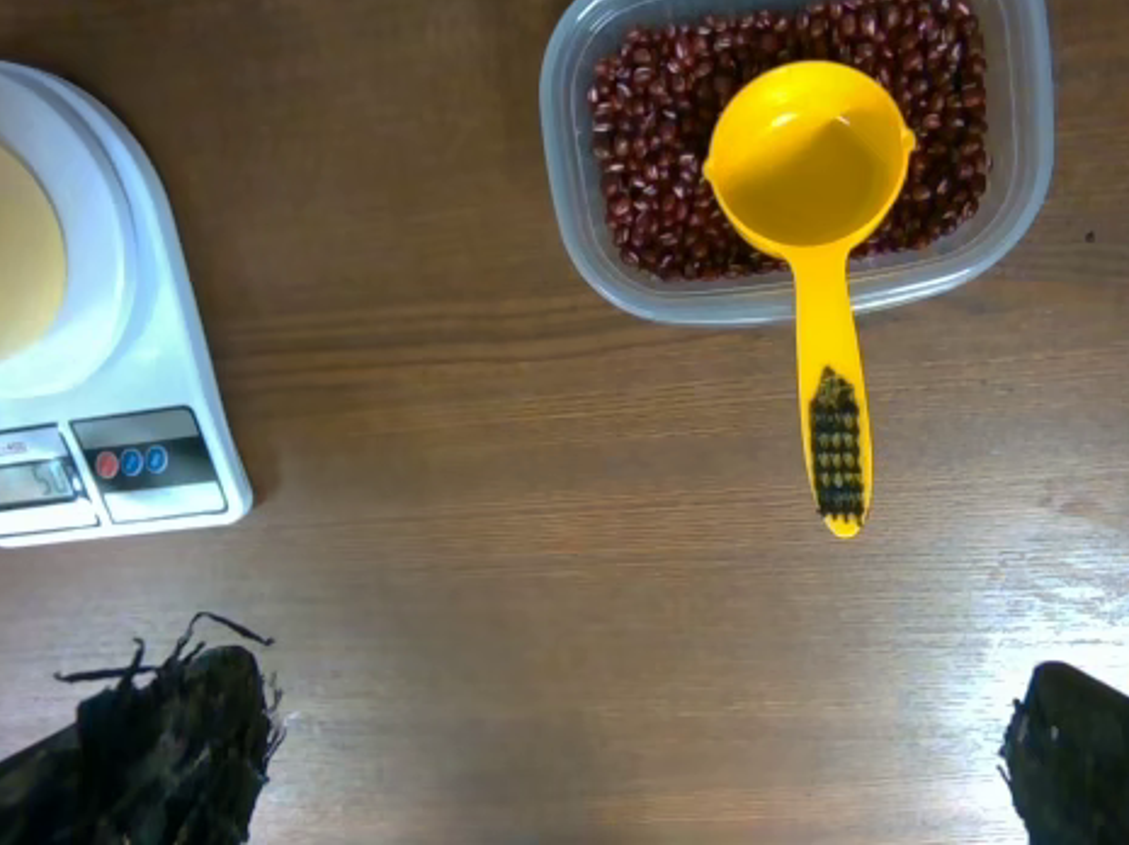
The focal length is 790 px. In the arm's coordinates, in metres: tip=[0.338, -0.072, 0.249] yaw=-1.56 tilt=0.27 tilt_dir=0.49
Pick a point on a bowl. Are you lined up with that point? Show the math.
Bowl: pixel (20, 229)
Spot straight below the gripper: (728, 379)
Offset right in the image ≈ -0.275 m
Offset up in the image ≈ 0.062 m
Image right, in the arm's axes = (cos(yaw), sin(yaw)) = (cos(-1.56), sin(-1.56)) = (0.011, -1.000)
Image up, in the arm's axes = (-sin(yaw), cos(yaw)) = (1.000, 0.011)
Move = offset right × image right + offset up × image up = -0.275 × (0.011, -1.000) + 0.062 × (1.000, 0.011) = (0.059, 0.276) m
New position = tip + move = (0.338, -0.072) + (0.059, 0.276) = (0.397, 0.204) m
Length of the move = √(0.059² + 0.276²) = 0.282 m
Lined up (within 0.02 m)? 0.282 ≥ 0.02, so no
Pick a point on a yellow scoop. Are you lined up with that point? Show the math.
Yellow scoop: pixel (814, 139)
Spot straight below the gripper: (728, 379)
Offset right in the image ≈ 0.029 m
Offset up in the image ≈ 0.093 m
Image right, in the arm's axes = (cos(yaw), sin(yaw)) = (cos(-1.56), sin(-1.56)) = (0.011, -1.000)
Image up, in the arm's axes = (-sin(yaw), cos(yaw)) = (1.000, 0.011)
Move = offset right × image right + offset up × image up = 0.029 × (0.011, -1.000) + 0.093 × (1.000, 0.011) = (0.093, -0.028) m
New position = tip + move = (0.338, -0.072) + (0.093, -0.028) = (0.431, -0.100) m
Length of the move = √(0.093² + (-0.028)²) = 0.097 m
Lined up (within 0.02 m)? 0.097 ≥ 0.02, so no
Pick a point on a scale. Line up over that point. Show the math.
Scale: pixel (81, 430)
Spot straight below the gripper: (728, 379)
Offset right in the image ≈ -0.308 m
Offset up in the image ≈ -0.031 m
Image right, in the arm's axes = (cos(yaw), sin(yaw)) = (cos(-1.56), sin(-1.56)) = (0.011, -1.000)
Image up, in the arm's axes = (-sin(yaw), cos(yaw)) = (1.000, 0.011)
Move = offset right × image right + offset up × image up = -0.308 × (0.011, -1.000) + (-0.031) × (1.000, 0.011) = (-0.034, 0.308) m
New position = tip + move = (0.338, -0.072) + (-0.034, 0.308) = (0.304, 0.236) m
Length of the move = √((-0.034)² + 0.308²) = 0.310 m
Lined up before moving (within 0.02 m)? 0.310 ≥ 0.02, so no
